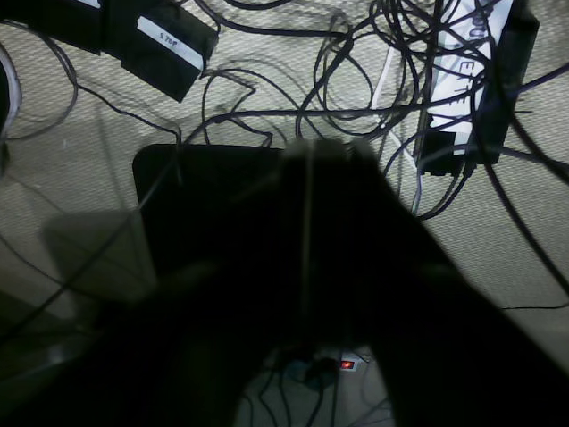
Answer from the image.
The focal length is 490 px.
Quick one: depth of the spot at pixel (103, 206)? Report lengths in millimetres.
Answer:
845mm
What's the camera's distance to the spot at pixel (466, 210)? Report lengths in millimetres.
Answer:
832mm
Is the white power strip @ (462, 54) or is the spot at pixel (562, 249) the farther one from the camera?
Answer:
the spot at pixel (562, 249)
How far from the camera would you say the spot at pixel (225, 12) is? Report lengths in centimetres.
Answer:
61.8cm
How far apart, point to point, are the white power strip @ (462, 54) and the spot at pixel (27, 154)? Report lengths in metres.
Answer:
0.669m
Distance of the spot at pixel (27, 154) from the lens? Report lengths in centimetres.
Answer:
80.1cm
